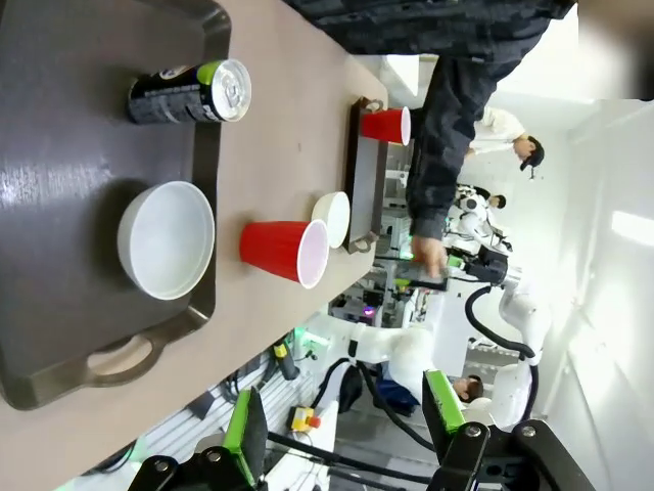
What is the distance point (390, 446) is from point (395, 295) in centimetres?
152.3

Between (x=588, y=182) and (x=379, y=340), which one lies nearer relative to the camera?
(x=379, y=340)

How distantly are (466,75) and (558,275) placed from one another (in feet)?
14.525

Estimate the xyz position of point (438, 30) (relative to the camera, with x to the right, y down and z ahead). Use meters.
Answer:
(0.191, -0.376, 0.535)

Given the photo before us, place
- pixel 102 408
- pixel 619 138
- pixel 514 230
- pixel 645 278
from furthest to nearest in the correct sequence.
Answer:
1. pixel 514 230
2. pixel 619 138
3. pixel 645 278
4. pixel 102 408

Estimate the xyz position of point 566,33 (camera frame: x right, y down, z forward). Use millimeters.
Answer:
(2545, -2308, 2841)

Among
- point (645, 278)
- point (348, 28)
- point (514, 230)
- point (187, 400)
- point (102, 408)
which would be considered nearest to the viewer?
point (102, 408)

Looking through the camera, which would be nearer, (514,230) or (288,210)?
(288,210)

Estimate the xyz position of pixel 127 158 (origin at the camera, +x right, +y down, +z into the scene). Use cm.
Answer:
(-19.2, -9.0, 31.4)

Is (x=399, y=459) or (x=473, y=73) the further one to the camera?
(x=399, y=459)

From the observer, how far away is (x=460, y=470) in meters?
0.076

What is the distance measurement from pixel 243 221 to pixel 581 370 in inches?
147.38

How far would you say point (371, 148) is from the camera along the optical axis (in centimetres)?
102.4

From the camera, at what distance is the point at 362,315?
3253 millimetres

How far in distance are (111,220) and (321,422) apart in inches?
45.64

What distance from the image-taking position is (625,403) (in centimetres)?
195.8

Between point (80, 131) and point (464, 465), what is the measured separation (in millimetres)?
342

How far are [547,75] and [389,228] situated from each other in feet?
8.333

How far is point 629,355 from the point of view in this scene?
2101mm

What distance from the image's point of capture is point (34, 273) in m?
0.239

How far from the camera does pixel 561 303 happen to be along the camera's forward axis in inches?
150.17

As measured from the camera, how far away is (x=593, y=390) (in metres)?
2.574

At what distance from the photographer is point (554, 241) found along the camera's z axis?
4262 mm
